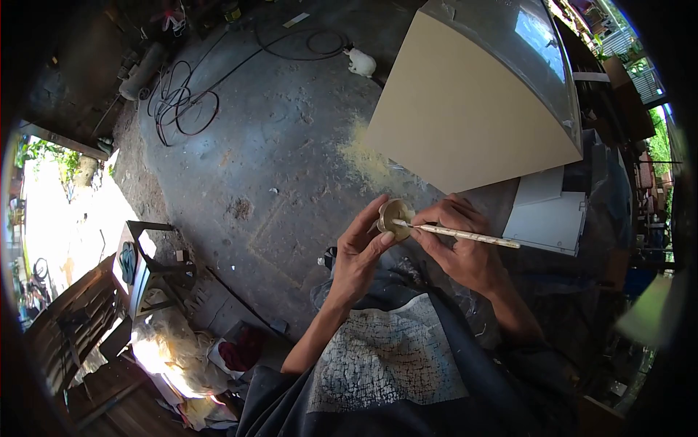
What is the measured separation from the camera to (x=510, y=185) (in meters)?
1.540

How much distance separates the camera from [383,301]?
411 millimetres

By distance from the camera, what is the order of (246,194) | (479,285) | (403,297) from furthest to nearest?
(246,194)
(403,297)
(479,285)

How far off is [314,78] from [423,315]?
5.526 ft

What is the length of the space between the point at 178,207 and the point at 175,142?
0.544 meters

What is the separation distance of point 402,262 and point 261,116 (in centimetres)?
138.3

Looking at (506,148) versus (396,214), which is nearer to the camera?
(396,214)

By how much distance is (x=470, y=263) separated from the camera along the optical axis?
21.4 centimetres

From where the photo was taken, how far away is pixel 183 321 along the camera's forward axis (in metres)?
1.231

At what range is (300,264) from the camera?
1332mm

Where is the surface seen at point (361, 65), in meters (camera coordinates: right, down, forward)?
(0.090, -1.154, 1.355)

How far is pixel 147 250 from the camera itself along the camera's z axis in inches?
56.57

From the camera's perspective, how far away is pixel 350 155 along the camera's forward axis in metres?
1.399

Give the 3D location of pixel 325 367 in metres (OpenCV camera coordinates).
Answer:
(-0.032, 0.189, 0.245)

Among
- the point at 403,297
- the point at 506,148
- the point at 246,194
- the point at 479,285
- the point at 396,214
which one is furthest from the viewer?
the point at 506,148

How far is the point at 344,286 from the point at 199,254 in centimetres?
147.9

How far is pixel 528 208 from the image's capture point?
127.0 cm

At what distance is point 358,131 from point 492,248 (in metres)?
1.361

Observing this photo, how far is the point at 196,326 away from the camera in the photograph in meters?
1.249

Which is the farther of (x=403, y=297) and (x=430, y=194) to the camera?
(x=430, y=194)

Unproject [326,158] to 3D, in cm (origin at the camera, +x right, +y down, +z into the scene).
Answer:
(-14.7, -40.4, 137.5)

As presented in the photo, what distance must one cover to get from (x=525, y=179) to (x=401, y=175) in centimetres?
104.4

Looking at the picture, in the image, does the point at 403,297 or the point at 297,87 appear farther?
the point at 297,87
